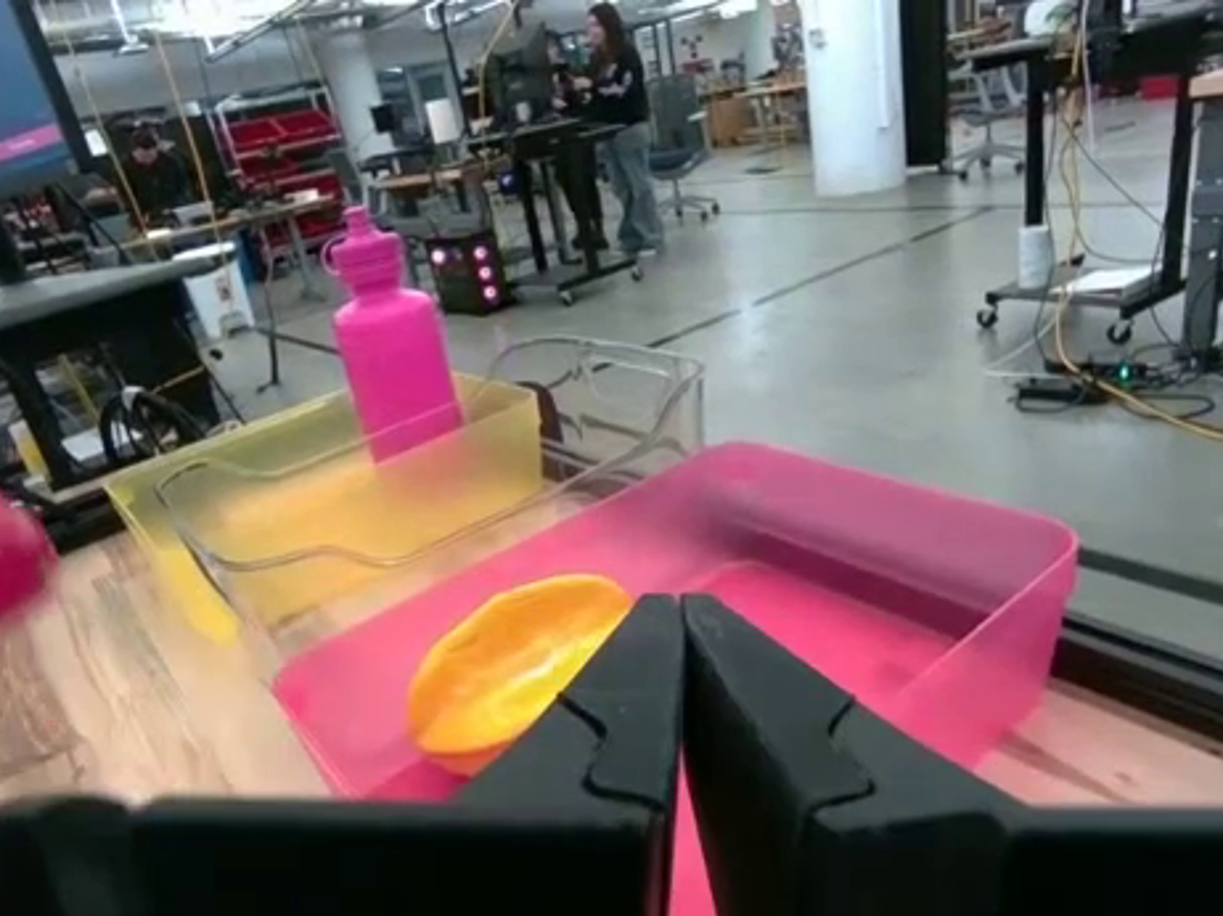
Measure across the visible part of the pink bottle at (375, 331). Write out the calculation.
Actual size ≈ 7.3 cm
Opposite edges: (336, 343), (438, 312)
Size in pixels = √((438 − 336)² + (343 − 312)²) = 107 px
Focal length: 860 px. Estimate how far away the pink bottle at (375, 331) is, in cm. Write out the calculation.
Depth = focal length × actual size / size in pixels = 860 × 7.3 / 107 = 58.7 cm
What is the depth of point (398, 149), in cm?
554.6
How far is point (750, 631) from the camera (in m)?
0.09
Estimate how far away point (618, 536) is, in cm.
41.9
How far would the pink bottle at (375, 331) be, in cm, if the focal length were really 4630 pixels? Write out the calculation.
Depth = focal length × actual size / size in pixels = 4630 × 7.3 / 107 = 315.9 cm
